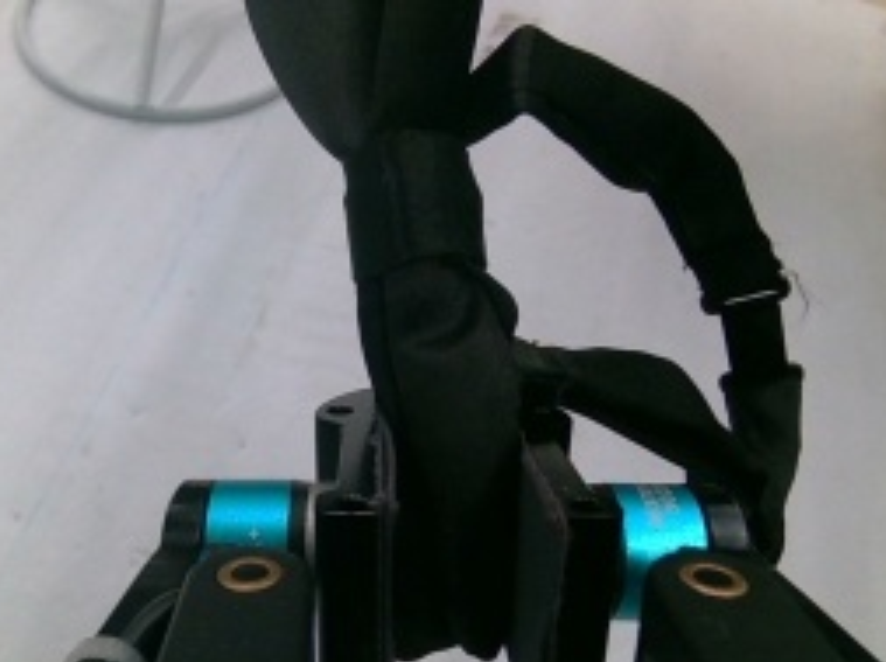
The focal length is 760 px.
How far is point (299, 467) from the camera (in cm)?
24.8
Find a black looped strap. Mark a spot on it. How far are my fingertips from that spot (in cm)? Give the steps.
Where the fingertips would meet: pixel (429, 470), depth ≈ 11.4 cm
Black looped strap: pixel (411, 201), depth ≈ 7.8 cm
Ahead = object depth - fingertip depth = 7.8 - 11.4 = -3.6 cm
Right of the fingertips ≈ -0.5 cm
Down from the fingertips ≈ -3.0 cm
Total distance = sqrt(ahead^2 + right^2 + down^2) = sqrt((-3.6)^2 + (-0.5)^2 + (-3.0)^2) = 4.7 cm
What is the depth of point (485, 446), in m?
0.082
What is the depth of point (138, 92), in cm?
32.5
